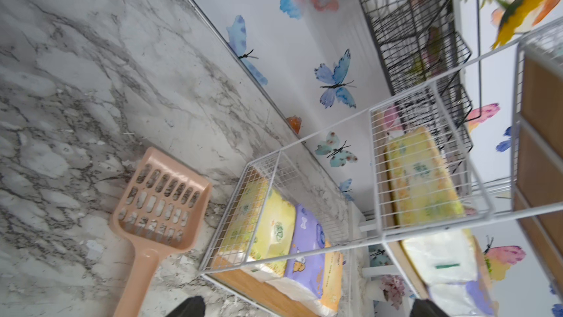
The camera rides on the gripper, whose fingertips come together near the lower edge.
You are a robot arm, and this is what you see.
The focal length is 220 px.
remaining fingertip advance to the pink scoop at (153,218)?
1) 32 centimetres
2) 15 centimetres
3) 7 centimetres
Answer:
2
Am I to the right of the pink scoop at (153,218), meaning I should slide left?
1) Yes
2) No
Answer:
1
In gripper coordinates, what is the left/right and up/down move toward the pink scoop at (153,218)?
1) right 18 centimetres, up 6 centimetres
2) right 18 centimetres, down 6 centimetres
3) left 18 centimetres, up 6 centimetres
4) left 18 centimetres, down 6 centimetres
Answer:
4
